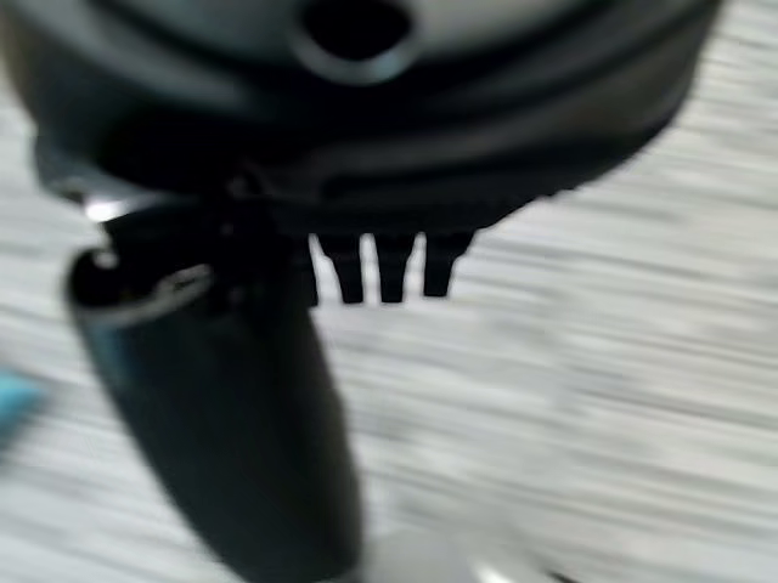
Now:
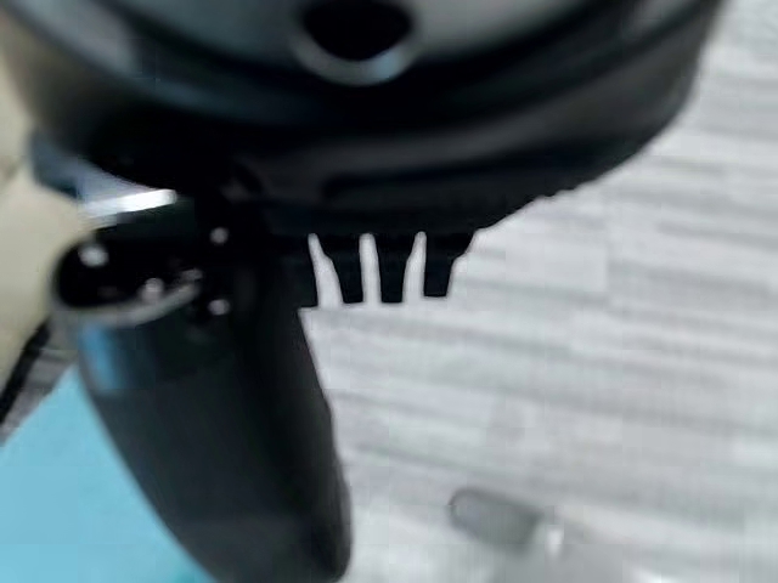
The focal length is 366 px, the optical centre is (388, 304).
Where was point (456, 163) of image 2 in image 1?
on the gripper
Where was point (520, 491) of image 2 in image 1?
hidden
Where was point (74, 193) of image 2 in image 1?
on the gripper
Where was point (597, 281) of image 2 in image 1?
hidden
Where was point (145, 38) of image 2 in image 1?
on the gripper
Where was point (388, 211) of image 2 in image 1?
on the gripper
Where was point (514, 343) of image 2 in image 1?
hidden
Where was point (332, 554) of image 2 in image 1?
on the gripper
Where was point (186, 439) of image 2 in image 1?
on the gripper
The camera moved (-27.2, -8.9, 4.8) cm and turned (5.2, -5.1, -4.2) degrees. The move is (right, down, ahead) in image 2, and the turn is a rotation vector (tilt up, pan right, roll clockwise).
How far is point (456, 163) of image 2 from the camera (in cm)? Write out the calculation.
Match in image 1: it moves with the camera, so can't triangulate
Estimated depth ≈ 6.2 cm
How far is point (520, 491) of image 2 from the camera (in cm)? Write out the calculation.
Match in image 1: hidden, so can't triangulate
Estimated depth ≈ 56.6 cm
